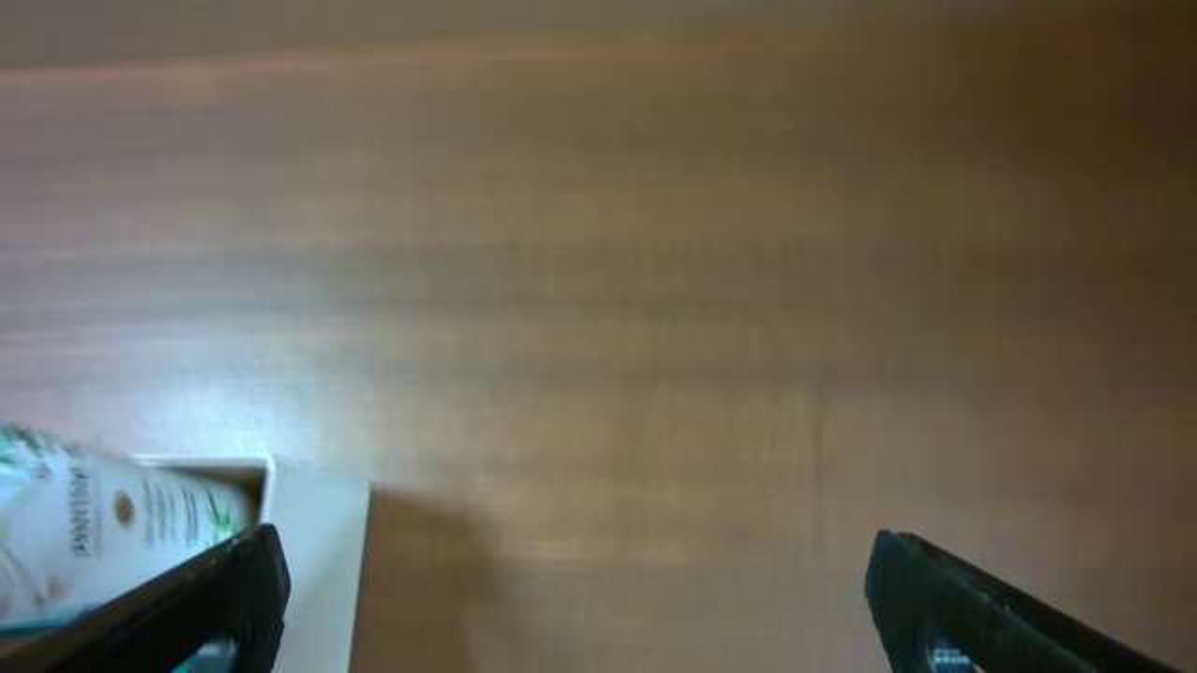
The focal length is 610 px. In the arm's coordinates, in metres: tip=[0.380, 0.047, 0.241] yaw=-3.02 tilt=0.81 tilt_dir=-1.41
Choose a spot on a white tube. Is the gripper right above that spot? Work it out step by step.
White tube: at (94, 524)
Going straight down, the gripper lands at: (616, 571)
Gap right in the picture ≈ -0.187 m
Gap up in the picture ≈ 0.014 m
Picture right, in the arm's axes = (cos(yaw), sin(yaw)) = (cos(-3.02), sin(-3.02)) = (-0.993, -0.121)
Picture up, in the arm's axes = (-sin(yaw), cos(yaw)) = (0.121, -0.993)
Move = gap right · picture right + gap up · picture up = -0.187 · (-0.993, -0.121) + 0.014 · (0.121, -0.993) = (0.187, 0.009) m
Target = tip + move = (0.380, 0.047) + (0.187, 0.009) = (0.567, 0.056) m
Distance to move = √(0.187² + 0.009²) = 0.187 m
Lined up (within 0.02 m)? 0.187 ≥ 0.02, so no
